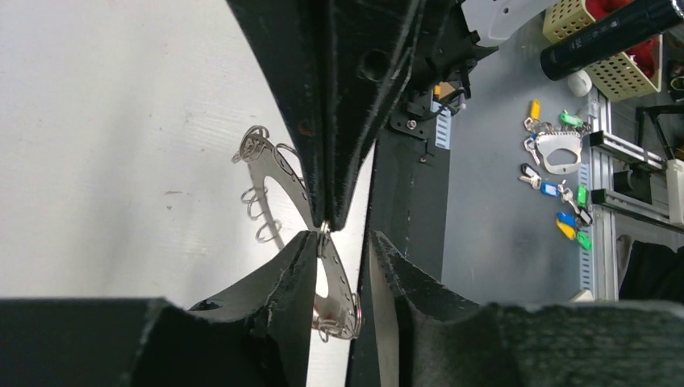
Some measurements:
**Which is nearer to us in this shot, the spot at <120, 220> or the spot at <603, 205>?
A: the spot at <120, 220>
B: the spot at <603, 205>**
A

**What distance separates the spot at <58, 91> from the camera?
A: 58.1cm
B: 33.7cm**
B

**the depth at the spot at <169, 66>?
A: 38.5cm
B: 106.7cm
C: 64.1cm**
A

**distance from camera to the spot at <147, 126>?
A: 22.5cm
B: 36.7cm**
B

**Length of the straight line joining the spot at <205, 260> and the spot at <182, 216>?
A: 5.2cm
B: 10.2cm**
A

